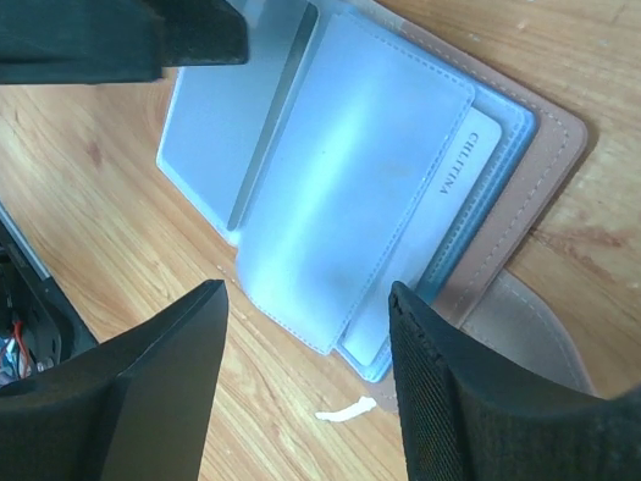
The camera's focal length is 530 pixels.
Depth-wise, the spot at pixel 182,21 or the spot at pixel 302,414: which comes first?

The spot at pixel 182,21.

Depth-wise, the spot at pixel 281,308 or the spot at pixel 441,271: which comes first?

The spot at pixel 441,271.

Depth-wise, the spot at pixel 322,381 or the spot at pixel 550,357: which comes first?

The spot at pixel 550,357.

